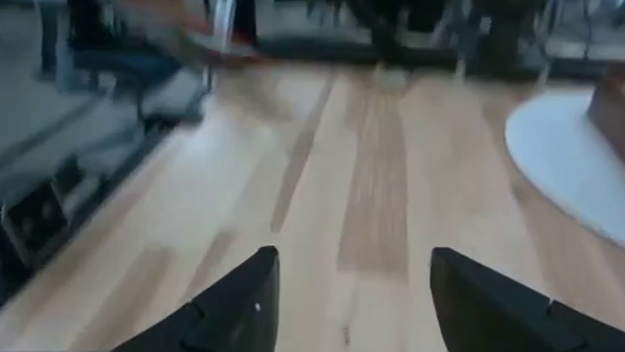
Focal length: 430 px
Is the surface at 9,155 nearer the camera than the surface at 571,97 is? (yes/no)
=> No
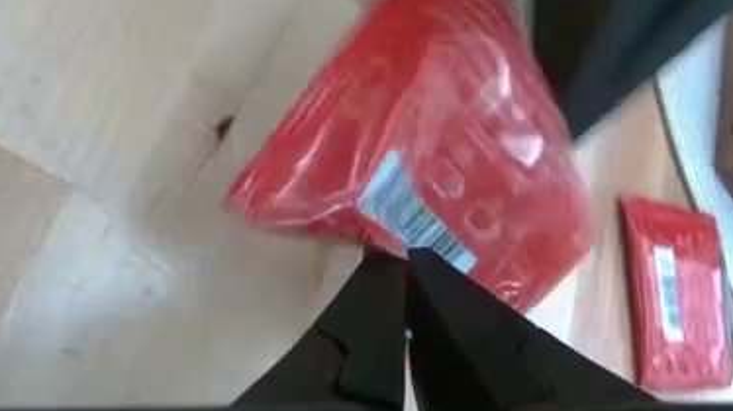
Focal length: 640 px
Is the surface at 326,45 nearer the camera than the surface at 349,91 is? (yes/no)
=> No
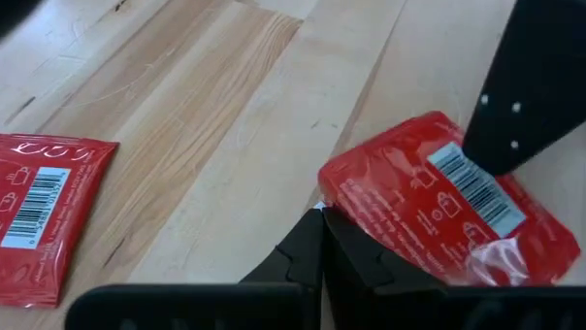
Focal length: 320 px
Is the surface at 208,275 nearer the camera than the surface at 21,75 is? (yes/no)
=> Yes
